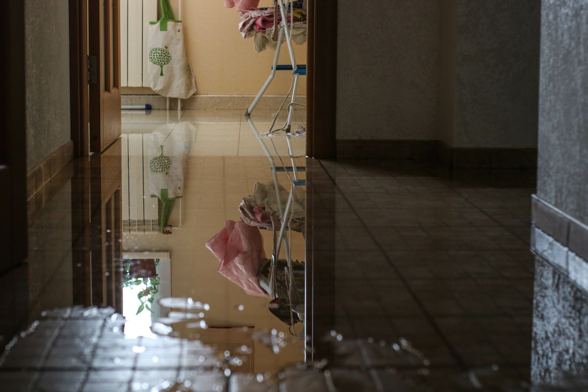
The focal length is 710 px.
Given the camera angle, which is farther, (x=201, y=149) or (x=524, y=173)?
(x=201, y=149)

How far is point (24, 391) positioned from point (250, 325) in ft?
1.39

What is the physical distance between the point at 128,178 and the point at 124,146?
101cm

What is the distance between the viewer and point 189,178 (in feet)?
9.56

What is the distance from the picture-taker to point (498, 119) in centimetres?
325

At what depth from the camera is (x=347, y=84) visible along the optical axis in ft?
11.3

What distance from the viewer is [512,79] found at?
10.5 ft

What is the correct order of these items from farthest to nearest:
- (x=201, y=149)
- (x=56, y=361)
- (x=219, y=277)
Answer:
(x=201, y=149), (x=219, y=277), (x=56, y=361)

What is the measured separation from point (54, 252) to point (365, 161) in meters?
1.92

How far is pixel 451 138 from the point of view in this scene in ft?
10.8

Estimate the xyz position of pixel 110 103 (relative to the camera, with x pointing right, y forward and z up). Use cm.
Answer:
(-101, 389, 51)

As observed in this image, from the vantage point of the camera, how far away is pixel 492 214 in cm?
225

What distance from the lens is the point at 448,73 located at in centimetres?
331

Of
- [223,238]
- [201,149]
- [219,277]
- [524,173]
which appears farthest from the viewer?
[201,149]

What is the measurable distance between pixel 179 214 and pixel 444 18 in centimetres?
179

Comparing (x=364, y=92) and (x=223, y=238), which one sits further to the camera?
(x=364, y=92)

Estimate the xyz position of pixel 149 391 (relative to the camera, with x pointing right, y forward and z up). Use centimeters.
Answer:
(-21, 101, -28)

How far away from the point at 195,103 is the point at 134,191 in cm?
383

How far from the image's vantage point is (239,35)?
6309 millimetres

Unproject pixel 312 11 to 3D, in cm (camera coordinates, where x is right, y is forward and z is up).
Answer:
(9, 338, 88)

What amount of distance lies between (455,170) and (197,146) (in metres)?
1.46

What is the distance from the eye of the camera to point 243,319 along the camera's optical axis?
1.34 metres

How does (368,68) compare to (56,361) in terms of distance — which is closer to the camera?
(56,361)
